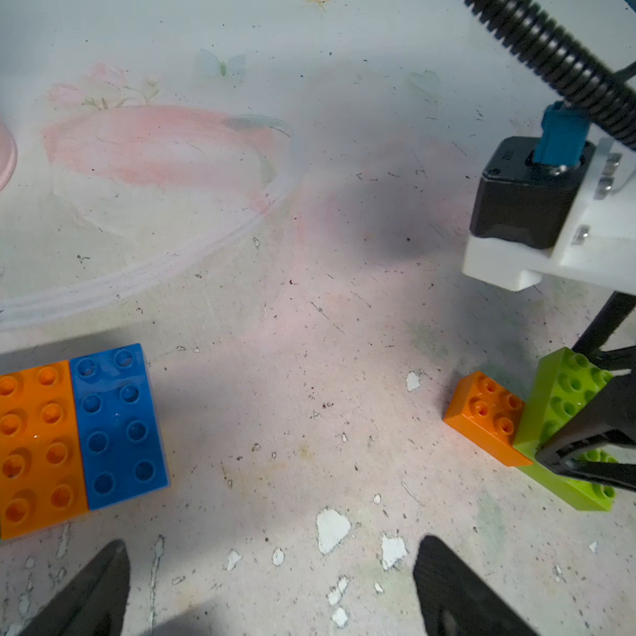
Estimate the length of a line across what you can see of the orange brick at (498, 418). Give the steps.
True span ≈ 3.5 cm
Opposite edges: (479, 446), (514, 395)
Span in pixels = √((514 − 479)² + (446 − 395)²) = 62 px
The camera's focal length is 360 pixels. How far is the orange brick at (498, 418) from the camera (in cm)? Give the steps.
Distance = focal length × true span / span in pixels = 360 × 3.5 / 62 = 20.3 cm
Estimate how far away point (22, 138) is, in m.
0.248
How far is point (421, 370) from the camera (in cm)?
23.4
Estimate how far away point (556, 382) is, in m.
0.194
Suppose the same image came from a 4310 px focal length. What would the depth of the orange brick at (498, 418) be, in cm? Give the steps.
Distance = focal length × true span / span in pixels = 4310 × 3.5 / 62 = 243.3 cm
